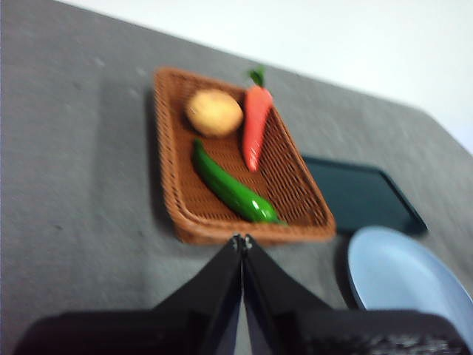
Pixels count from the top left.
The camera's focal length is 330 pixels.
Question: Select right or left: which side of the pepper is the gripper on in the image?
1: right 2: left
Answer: 1

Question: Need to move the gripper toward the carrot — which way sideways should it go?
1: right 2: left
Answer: 1

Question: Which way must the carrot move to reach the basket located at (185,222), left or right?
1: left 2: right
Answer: 1

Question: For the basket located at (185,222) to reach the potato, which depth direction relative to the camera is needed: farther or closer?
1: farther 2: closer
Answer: 1

